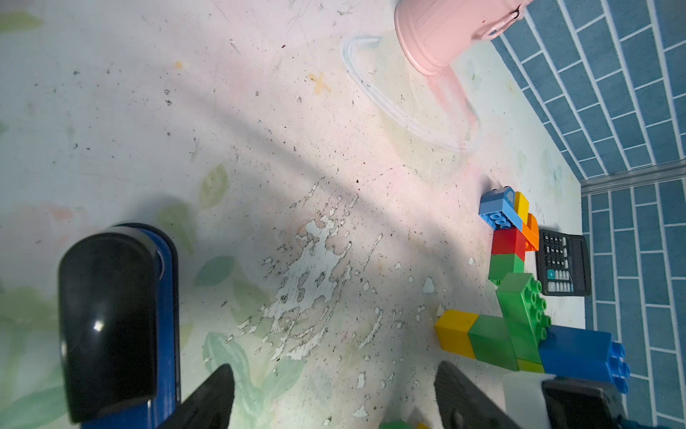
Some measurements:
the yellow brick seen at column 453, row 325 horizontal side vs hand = right
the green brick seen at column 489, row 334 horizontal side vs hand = right
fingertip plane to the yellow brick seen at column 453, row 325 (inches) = 5.0
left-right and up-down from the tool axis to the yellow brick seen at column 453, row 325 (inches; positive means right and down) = [5.1, 4.6]
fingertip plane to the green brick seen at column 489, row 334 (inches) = 4.0
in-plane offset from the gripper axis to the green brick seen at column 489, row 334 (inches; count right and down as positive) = [5.9, 3.9]
